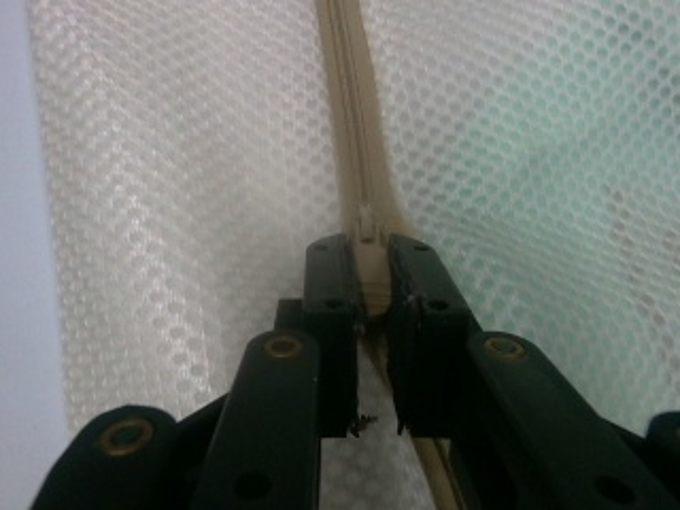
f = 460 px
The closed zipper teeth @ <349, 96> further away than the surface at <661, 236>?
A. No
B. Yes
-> A. No
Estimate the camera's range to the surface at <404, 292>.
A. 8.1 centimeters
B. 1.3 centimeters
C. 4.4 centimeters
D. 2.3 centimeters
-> A. 8.1 centimeters
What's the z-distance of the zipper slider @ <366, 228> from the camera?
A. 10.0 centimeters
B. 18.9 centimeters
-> A. 10.0 centimeters
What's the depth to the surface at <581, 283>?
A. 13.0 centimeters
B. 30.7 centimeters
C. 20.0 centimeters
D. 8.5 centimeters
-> A. 13.0 centimeters
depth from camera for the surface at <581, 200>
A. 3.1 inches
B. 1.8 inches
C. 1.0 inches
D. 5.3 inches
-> D. 5.3 inches
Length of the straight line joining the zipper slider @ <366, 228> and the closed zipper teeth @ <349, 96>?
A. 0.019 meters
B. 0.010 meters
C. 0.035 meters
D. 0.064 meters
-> C. 0.035 meters
